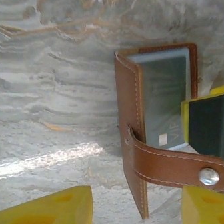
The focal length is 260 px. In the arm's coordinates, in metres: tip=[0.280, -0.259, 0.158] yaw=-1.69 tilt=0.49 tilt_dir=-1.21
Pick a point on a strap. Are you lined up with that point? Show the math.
Strap: pixel (173, 168)
Where the gripper would land: (65, 110)
Offset right in the image ~ 0.047 m
Offset up in the image ~ -0.021 m
Image right, in the arm's axes = (cos(yaw), sin(yaw)) = (cos(-1.69), sin(-1.69)) = (-0.119, -0.993)
Image up, in the arm's axes = (-sin(yaw), cos(yaw)) = (0.993, -0.119)
Move = offset right * image right + offset up * image up = 0.047 * (-0.119, -0.993) + (-0.021) * (0.993, -0.119) = (-0.026, -0.044) m
New position = tip + move = (0.280, -0.259) + (-0.026, -0.044) = (0.254, -0.303) m
Distance to move = sqrt((-0.026)**2 + (-0.044)**2) = 0.051 m
Lined up (within 0.02 m)? 0.051 >= 0.02, so no
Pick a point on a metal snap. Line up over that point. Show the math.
Metal snap: pixel (208, 176)
Where the gripper would land: (65, 110)
Offset right in the image ~ 0.059 m
Offset up in the image ~ -0.019 m
Image right, in the arm's axes = (cos(yaw), sin(yaw)) = (cos(-1.69), sin(-1.69)) = (-0.119, -0.993)
Image up, in the arm's axes = (-sin(yaw), cos(yaw)) = (0.993, -0.119)
Move = offset right * image right + offset up * image up = 0.059 * (-0.119, -0.993) + (-0.019) * (0.993, -0.119) = (-0.026, -0.056) m
New position = tip + move = (0.280, -0.259) + (-0.026, -0.056) = (0.254, -0.315) m
Distance to move = sqrt((-0.026)**2 + (-0.056)**2) = 0.062 m
Lined up before moving (within 0.02 m)? 0.062 >= 0.02, so no
